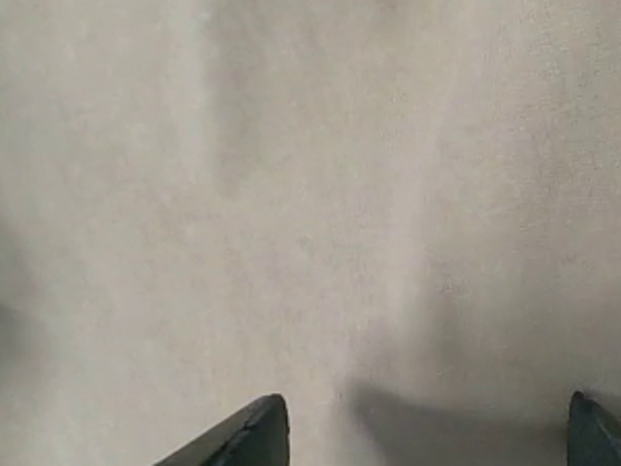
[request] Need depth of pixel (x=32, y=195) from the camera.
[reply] roughly 22 cm
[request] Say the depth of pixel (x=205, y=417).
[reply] roughly 20 cm
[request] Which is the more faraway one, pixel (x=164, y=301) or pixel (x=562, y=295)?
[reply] pixel (x=164, y=301)
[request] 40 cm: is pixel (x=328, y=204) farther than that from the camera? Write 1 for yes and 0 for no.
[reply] 0
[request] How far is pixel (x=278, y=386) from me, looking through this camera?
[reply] roughly 18 cm
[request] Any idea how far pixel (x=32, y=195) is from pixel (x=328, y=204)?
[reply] roughly 9 cm
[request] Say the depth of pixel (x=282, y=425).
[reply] roughly 15 cm
